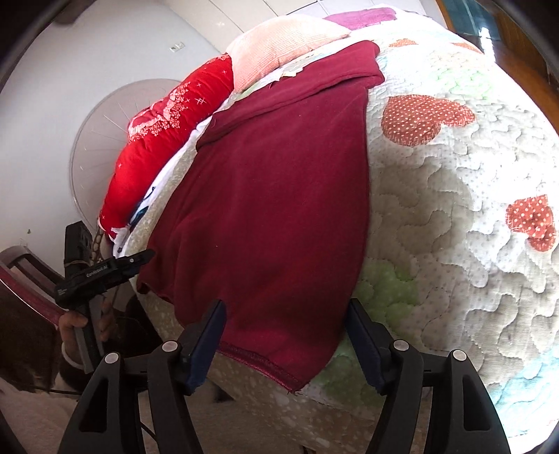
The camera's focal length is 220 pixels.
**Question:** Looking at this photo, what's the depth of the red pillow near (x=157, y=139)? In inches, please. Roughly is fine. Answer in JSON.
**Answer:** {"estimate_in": 22}

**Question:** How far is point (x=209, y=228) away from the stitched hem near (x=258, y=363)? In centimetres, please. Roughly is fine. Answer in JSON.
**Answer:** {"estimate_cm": 14}

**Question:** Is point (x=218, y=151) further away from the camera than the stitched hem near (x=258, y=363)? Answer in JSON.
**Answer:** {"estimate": true}

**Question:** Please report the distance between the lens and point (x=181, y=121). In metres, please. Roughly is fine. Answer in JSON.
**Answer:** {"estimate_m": 0.59}

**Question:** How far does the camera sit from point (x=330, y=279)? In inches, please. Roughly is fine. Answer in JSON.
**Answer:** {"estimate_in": 5}

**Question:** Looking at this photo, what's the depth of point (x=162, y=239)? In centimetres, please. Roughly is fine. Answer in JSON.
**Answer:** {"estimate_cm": 29}

